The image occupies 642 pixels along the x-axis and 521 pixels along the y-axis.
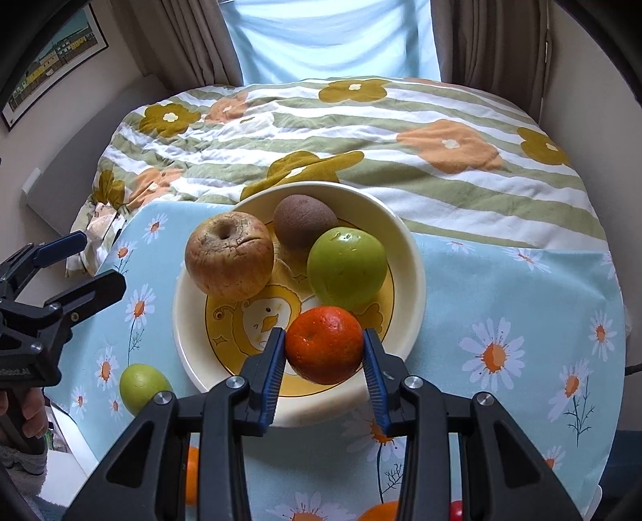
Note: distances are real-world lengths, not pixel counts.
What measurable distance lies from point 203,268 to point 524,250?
30.9 cm

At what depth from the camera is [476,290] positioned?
174 mm

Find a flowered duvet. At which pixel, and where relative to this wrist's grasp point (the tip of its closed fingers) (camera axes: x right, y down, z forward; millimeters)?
(362,128), offset (113, -448, 473)

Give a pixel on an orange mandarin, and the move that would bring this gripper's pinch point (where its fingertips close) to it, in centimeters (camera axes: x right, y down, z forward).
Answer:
(323, 350), offset (0.0, -0.5, -3.1)

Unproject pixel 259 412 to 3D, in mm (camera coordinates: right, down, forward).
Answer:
(-19, 43, 66)

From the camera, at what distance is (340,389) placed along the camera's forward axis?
0.147 metres

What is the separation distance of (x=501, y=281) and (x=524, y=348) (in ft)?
0.203

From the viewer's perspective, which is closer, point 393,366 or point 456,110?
point 393,366

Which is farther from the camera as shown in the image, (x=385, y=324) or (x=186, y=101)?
(x=186, y=101)

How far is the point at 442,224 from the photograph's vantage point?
1.393 feet

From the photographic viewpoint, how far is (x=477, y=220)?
0.407 meters

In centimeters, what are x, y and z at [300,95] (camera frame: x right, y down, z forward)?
(-8.3, -69.1, 76.6)

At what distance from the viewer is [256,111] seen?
0.787 metres

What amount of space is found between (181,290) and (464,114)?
2.920 feet

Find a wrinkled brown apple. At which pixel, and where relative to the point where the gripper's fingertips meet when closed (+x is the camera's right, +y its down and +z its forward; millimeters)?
[228,255], offset (-62, -48, 23)

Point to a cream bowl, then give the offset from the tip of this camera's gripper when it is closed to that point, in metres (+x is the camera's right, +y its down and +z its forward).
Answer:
(415, 275), offset (0.061, -0.035, 0.027)

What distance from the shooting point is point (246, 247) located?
159 mm

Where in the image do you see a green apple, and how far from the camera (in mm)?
(347, 268), 148 mm

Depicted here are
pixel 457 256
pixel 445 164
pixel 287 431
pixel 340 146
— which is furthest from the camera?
pixel 340 146

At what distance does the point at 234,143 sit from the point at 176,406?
2.775ft

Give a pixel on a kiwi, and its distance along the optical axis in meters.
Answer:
[305, 221], 0.186 meters

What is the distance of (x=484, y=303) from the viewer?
0.167 m

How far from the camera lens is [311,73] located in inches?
41.02
